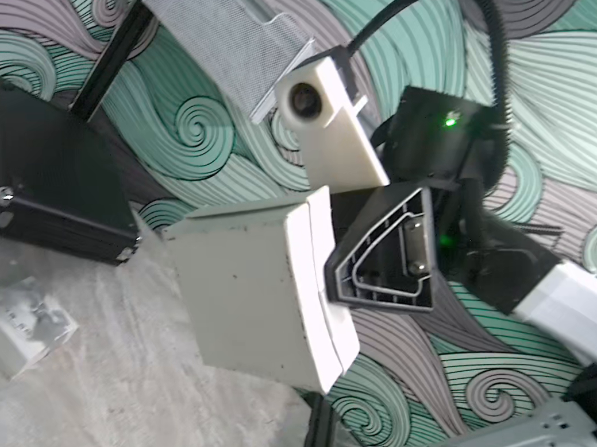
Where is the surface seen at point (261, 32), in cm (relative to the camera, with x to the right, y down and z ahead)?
(-6.6, -28.7, 63.5)

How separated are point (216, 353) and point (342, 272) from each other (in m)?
0.070

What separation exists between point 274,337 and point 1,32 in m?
0.651

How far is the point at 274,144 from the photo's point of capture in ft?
2.397

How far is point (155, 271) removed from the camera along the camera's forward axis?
62.9cm

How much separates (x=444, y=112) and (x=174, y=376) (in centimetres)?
43.0

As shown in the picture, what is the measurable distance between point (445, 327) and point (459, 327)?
22 mm

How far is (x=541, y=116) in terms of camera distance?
665 millimetres

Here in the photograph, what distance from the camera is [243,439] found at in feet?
1.697

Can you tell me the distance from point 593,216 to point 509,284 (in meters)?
0.459

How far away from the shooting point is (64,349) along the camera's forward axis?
1.287 ft

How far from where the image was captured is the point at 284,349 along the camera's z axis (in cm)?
16.3

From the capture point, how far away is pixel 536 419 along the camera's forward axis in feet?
1.396

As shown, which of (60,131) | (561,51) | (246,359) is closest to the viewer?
(246,359)

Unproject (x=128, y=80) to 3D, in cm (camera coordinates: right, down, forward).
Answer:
(-34.7, -27.3, 75.4)

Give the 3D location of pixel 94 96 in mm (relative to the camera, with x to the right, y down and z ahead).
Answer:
(-420, -245, 748)

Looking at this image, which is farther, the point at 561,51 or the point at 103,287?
the point at 561,51

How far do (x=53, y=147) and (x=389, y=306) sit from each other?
54.7 centimetres

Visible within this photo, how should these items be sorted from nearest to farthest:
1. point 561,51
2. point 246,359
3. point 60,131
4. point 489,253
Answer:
point 246,359 < point 489,253 < point 60,131 < point 561,51

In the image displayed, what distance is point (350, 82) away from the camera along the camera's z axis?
0.242 m

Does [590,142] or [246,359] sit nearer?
[246,359]

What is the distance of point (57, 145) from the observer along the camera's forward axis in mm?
545

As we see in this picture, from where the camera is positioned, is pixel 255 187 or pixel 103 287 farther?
pixel 255 187
